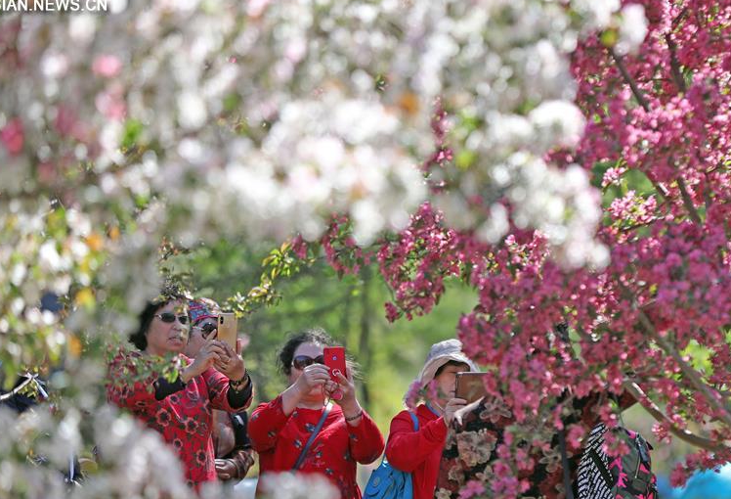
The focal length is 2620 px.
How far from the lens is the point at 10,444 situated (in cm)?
658

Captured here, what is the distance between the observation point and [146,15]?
6.13 metres

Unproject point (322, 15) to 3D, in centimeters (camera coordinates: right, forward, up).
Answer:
(-11, 676, 60)

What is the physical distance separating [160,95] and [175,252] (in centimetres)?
535

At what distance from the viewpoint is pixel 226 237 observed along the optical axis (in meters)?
7.14

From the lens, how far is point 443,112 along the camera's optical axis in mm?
7749

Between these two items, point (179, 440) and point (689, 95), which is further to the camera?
point (179, 440)

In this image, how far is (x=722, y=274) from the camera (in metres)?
8.38

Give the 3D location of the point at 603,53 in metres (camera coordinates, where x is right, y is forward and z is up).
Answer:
(0.84, 9.25, 0.69)

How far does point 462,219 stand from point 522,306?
2220 millimetres

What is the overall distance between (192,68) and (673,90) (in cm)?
433

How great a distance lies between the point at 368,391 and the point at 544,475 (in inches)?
928

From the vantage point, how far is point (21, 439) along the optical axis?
22.5 ft

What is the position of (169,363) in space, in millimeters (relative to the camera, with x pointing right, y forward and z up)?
(-774, 10348, -449)

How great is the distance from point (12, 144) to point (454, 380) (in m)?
5.99

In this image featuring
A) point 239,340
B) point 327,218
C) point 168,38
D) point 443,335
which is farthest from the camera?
point 443,335

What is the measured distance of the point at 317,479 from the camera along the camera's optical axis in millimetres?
6949

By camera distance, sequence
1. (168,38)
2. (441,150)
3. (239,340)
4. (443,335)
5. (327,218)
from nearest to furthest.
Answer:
(168,38) < (441,150) < (327,218) < (239,340) < (443,335)

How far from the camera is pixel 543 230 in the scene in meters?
8.43

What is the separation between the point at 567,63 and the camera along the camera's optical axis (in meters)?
8.06

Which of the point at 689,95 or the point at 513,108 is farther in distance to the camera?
the point at 689,95

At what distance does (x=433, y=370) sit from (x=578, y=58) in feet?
10.8
